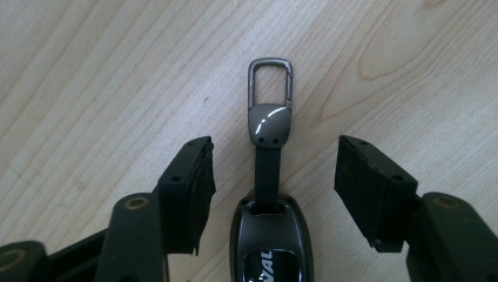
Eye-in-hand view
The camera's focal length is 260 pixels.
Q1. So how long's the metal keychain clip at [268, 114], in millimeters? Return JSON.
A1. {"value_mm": 44}

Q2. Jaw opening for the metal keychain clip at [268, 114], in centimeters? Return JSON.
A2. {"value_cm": 2.1}

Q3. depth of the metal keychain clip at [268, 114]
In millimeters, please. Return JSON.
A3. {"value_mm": 119}

